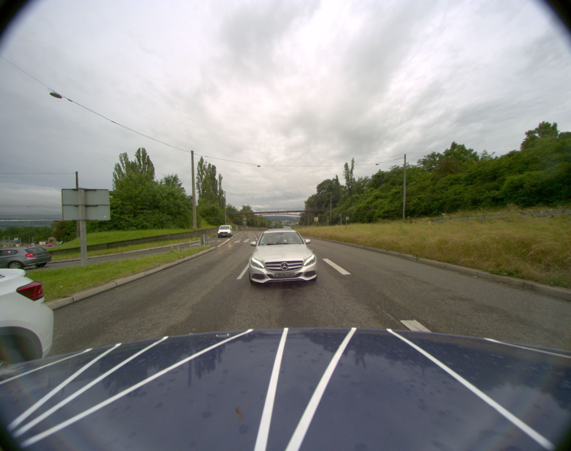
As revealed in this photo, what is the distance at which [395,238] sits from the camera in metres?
10.5

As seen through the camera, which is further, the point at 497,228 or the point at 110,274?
the point at 110,274

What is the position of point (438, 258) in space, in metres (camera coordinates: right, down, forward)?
(5.49, 1.11, 7.24)

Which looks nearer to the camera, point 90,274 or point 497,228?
point 497,228

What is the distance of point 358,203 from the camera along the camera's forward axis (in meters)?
54.7

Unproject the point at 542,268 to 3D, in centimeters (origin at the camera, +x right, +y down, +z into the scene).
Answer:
(624, 99, 489)

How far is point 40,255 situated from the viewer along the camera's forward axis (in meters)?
12.5

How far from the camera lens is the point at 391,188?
49824 millimetres

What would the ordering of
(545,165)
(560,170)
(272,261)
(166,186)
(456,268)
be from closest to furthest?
1. (272,261)
2. (456,268)
3. (560,170)
4. (545,165)
5. (166,186)

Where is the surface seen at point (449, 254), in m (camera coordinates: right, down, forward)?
(5.74, 0.93, 7.09)

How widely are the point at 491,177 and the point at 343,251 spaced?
1000 inches

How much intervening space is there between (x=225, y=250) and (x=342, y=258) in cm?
879

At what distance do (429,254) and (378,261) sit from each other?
185 cm

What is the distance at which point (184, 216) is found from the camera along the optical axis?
31.1 metres

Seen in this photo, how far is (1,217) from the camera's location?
165 feet

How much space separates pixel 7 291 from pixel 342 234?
16.7 meters

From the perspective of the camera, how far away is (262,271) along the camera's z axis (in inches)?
186

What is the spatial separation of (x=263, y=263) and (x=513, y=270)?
6.32m

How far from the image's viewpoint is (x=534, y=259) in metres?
5.15

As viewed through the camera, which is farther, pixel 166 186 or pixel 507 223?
pixel 166 186

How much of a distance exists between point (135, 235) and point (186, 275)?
19107mm

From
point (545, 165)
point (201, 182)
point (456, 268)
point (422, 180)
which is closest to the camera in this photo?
point (456, 268)

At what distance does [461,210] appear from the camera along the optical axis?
24.4 m
